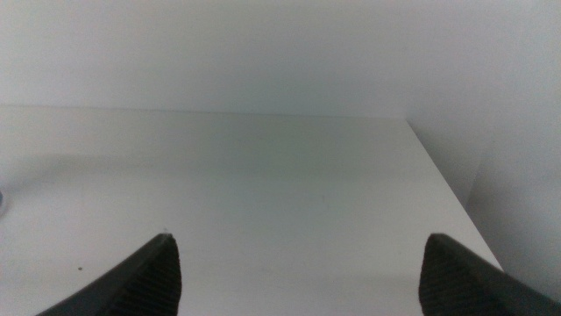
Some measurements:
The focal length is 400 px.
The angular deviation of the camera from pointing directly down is 62 degrees.
